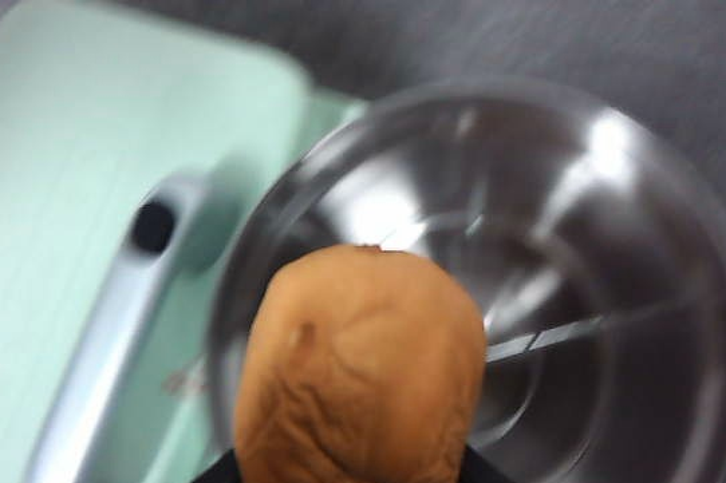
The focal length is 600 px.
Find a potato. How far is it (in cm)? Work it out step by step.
Pixel: (358, 428)
Edges: (233, 433), (459, 469)
Apparent size = sqrt((459 - 233)**2 + (469 - 433)**2) = 229 px
Actual size ~ 3.9 cm
Distance from the camera = focal length * actual size / apparent size = 600 * 3.9 / 229 = 10.2 cm
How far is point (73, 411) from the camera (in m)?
0.209
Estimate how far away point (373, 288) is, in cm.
10.2
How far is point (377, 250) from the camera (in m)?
0.109
